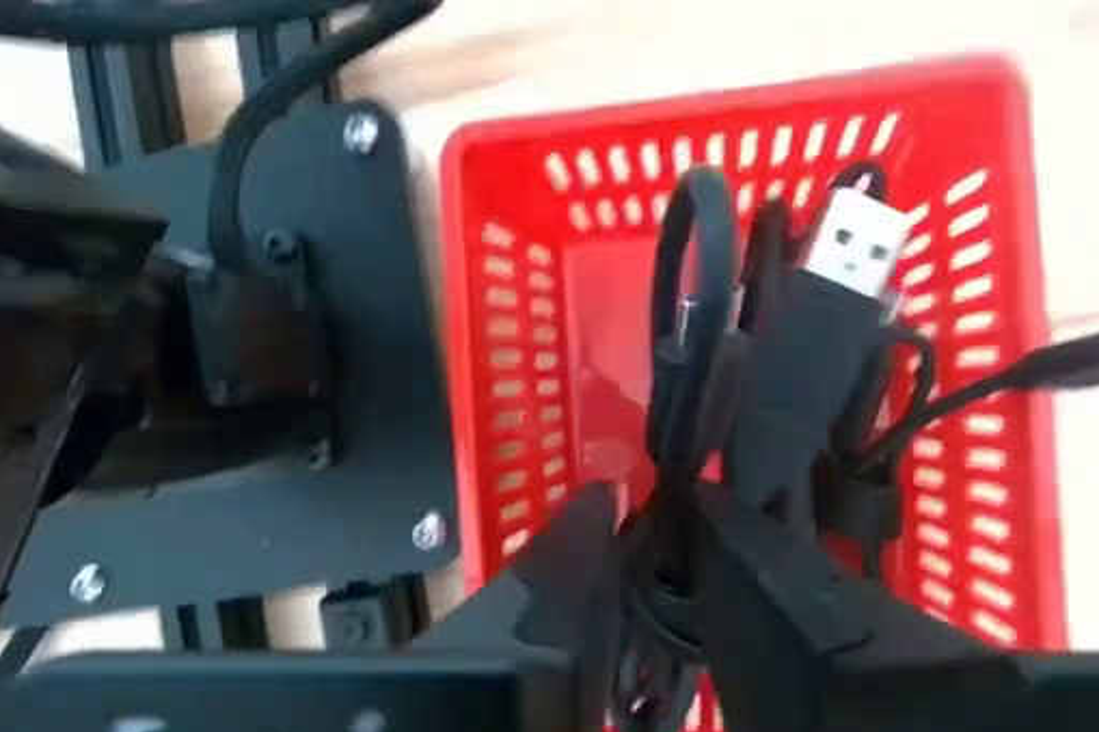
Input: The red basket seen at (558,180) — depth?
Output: Approx. 160 mm.
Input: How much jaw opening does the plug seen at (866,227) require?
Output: Approx. 16 mm.
